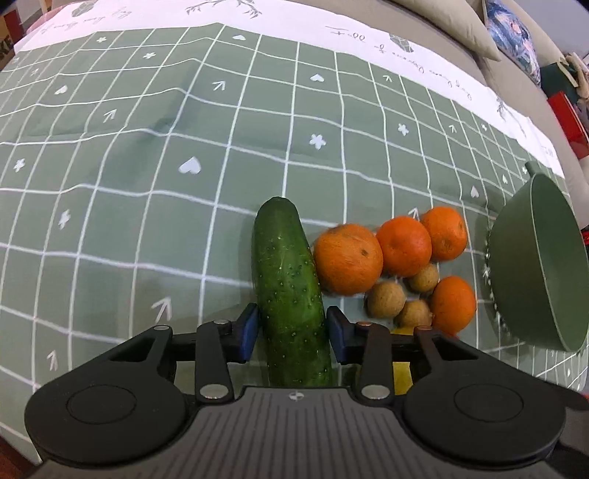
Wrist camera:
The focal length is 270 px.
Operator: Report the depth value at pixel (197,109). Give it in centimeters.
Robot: Roughly 19.7cm.
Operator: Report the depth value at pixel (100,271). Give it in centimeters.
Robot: Roughly 14.4cm.
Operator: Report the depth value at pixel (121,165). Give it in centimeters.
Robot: Roughly 16.3cm.
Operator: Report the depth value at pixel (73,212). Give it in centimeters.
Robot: Roughly 14.8cm.
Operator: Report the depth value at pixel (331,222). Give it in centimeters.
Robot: Roughly 20.1cm.
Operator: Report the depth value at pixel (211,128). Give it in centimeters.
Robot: Roughly 19.6cm.
